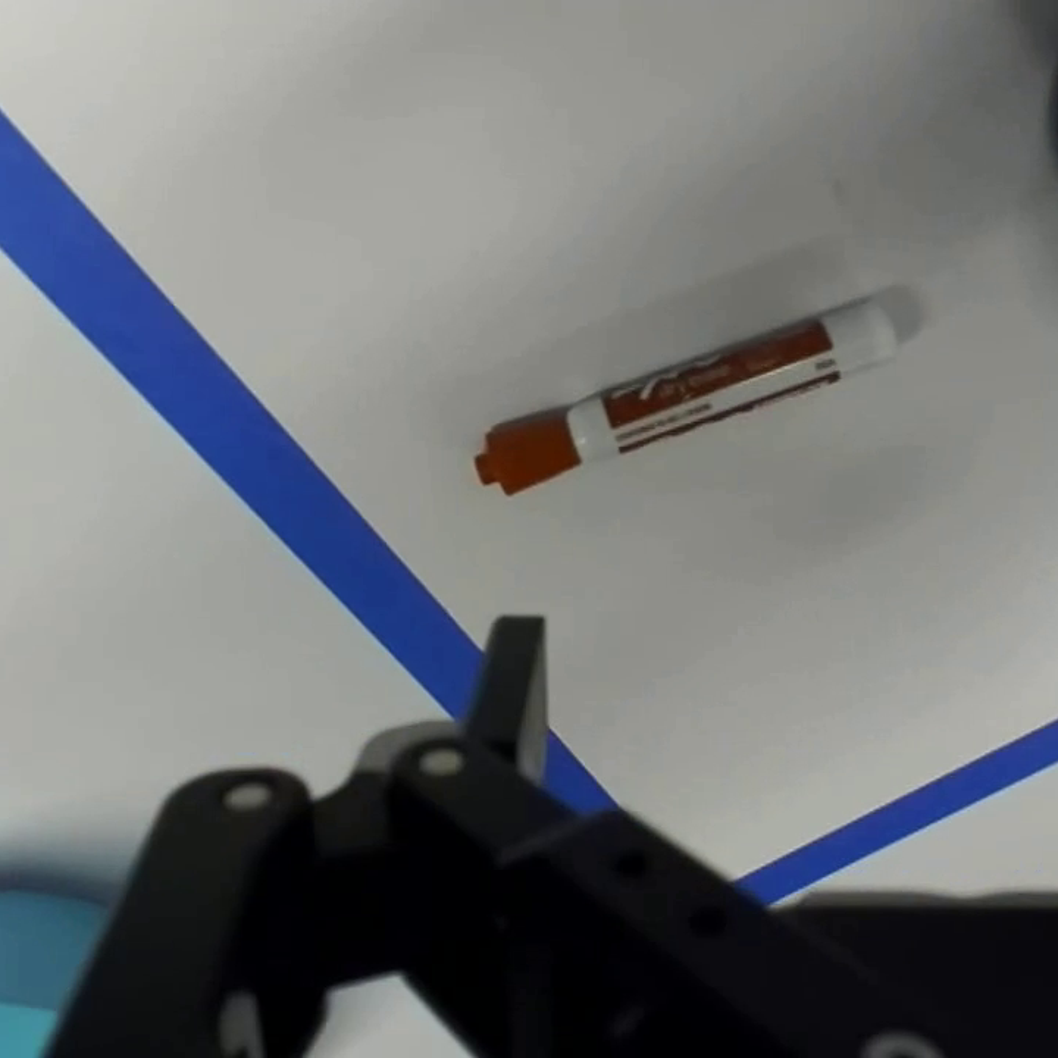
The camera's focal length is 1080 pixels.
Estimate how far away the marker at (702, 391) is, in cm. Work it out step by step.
True size ≈ 12.1 cm
Edge pixels: (476, 470), (892, 325)
Apparent size = √((892 − 476)² + (470 − 325)²) = 441 px
Depth = focal length × true size ÷ apparent size = 1080 × 12.1 ÷ 441 = 29.6 cm
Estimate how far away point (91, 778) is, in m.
0.350
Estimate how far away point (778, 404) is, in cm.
31.5
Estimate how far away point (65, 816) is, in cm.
35.8
